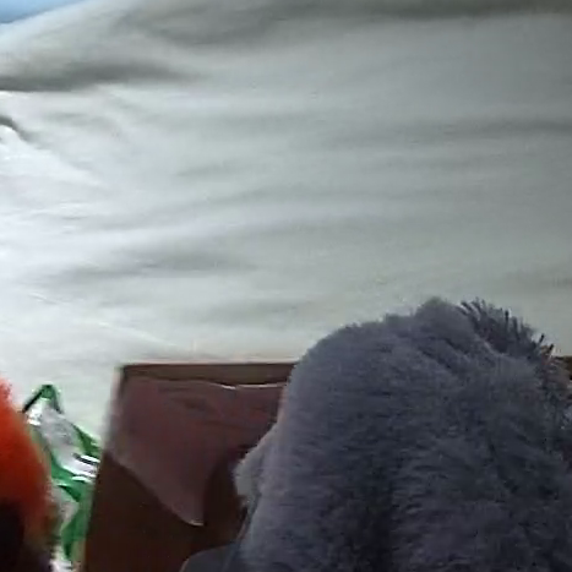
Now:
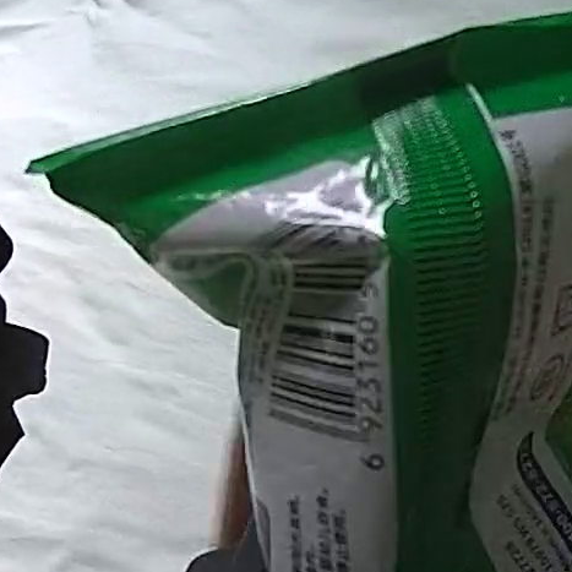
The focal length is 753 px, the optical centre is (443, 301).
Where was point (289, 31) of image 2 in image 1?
[163, 158]
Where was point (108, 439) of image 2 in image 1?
hidden
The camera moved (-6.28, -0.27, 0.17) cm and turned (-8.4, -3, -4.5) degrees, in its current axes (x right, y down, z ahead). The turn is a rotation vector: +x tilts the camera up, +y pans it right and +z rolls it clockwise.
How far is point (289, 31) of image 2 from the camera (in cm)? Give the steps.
Match in image 1: (163, 158)
Lens distortion: too large to triangulate
Estimated depth ≈ 56.0 cm
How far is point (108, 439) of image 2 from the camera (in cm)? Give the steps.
Match in image 1: hidden, so can't triangulate
Estimated depth ≈ 45.9 cm
